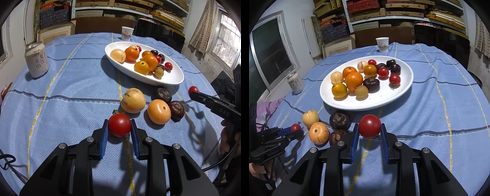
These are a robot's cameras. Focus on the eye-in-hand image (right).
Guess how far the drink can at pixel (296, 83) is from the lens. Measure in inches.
11.6 inches.
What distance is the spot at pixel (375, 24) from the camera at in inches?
39.1 inches.
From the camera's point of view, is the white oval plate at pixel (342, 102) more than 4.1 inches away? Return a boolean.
True
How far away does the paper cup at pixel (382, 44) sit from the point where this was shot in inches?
16.9 inches.
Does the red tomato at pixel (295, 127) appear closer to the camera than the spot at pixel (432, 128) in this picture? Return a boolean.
False
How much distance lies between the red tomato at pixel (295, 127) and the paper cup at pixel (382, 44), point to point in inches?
20.4 inches.
